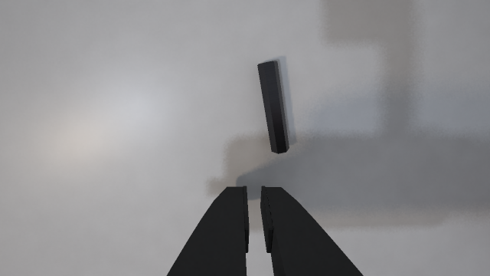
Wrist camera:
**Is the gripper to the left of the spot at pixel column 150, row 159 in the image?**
No

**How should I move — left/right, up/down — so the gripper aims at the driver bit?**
Right by 0.9 cm, then up by 5.1 cm

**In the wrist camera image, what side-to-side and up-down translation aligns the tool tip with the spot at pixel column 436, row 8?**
Right by 8.8 cm, then up by 9.4 cm

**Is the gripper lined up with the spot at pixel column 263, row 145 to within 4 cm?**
Yes

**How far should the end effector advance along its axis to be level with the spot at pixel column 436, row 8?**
1.7 cm

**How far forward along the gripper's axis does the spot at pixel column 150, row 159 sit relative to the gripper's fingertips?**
0.5 cm

